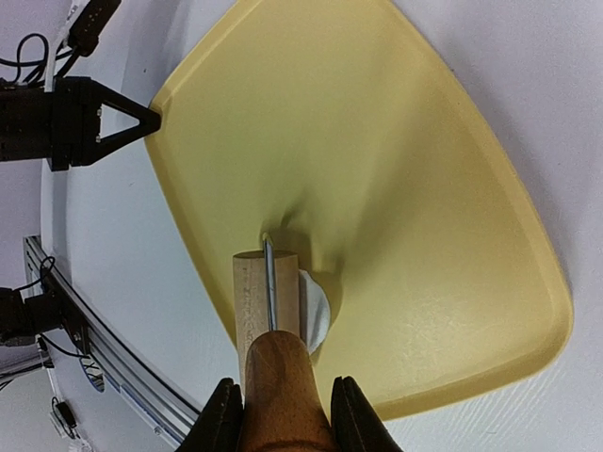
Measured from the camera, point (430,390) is 17 cm away.
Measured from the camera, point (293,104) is 19 cm away.
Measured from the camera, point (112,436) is 46 cm away.
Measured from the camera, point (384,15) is 15 cm away.
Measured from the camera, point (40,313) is 39 cm away.
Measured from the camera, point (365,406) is 7 cm away.
